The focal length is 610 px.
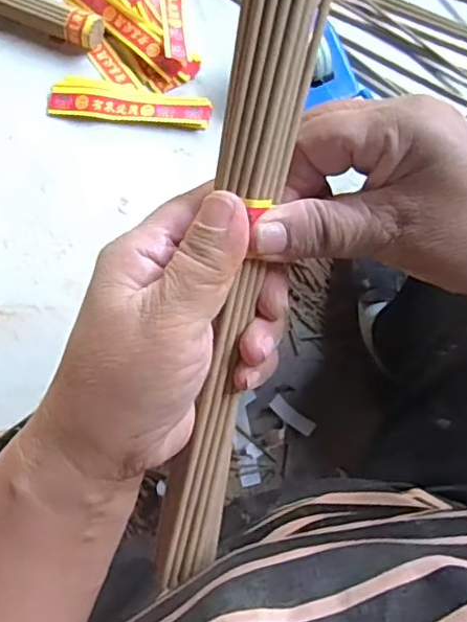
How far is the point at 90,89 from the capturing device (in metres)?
0.450

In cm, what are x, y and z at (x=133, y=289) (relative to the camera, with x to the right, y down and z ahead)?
(-3.5, -0.8, 21.2)

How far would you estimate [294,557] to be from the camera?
0.237 m

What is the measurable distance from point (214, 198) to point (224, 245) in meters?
0.017

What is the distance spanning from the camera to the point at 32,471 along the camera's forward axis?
0.716 ft

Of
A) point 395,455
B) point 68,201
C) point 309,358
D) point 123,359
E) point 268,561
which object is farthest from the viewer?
point 309,358

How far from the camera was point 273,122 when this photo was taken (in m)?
0.207

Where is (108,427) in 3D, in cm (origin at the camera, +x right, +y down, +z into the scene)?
(-4.2, 3.8, 20.7)

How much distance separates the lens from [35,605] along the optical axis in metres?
0.230

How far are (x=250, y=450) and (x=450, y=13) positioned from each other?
0.559m

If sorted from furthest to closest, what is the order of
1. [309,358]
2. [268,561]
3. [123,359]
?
[309,358] > [268,561] > [123,359]

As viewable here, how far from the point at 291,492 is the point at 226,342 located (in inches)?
8.50

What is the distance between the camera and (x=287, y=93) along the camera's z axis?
0.672 feet

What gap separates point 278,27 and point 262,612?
0.649ft

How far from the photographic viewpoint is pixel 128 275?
0.214 meters

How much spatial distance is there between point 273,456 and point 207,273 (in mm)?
647

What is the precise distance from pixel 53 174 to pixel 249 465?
502mm

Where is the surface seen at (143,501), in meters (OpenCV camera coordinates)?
(-0.113, 0.236, 0.795)

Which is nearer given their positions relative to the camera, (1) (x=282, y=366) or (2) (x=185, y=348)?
(2) (x=185, y=348)

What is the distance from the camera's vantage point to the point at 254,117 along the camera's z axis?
0.675 feet

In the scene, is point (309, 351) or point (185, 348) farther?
point (309, 351)

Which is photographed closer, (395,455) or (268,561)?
(268,561)

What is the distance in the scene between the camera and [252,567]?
23.6 centimetres
